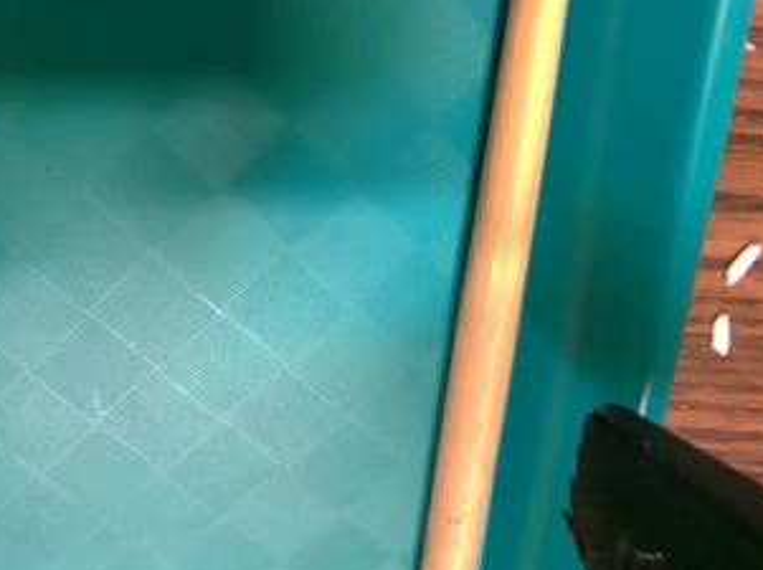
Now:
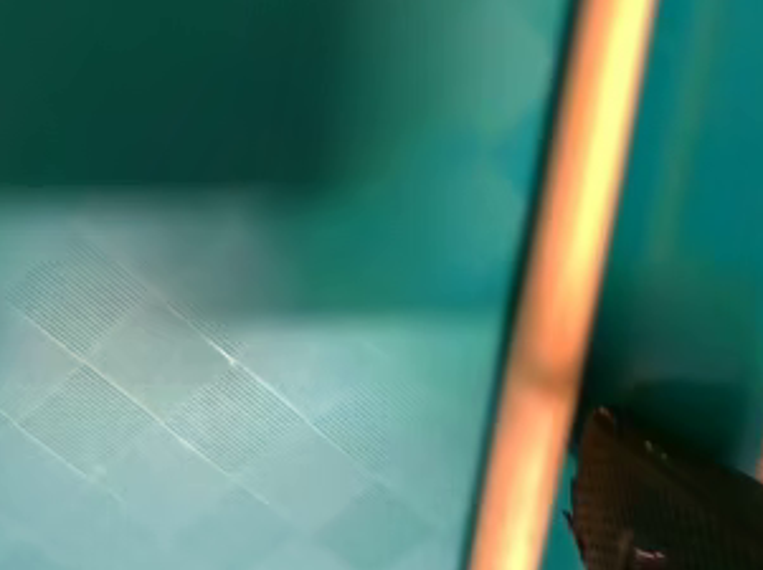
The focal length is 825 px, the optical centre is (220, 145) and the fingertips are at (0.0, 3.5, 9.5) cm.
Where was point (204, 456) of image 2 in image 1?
[195, 398]
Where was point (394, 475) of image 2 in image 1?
[363, 414]
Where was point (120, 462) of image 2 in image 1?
[121, 405]
